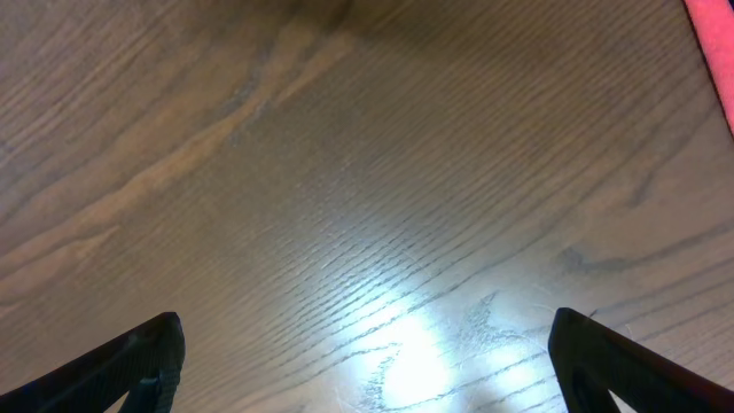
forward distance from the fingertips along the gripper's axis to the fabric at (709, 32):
6.2in.
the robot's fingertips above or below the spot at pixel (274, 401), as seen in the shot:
Above.
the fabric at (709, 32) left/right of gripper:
Right.
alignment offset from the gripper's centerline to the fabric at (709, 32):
Right: 7.5in and up: 2.9in.
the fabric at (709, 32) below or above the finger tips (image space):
Above.
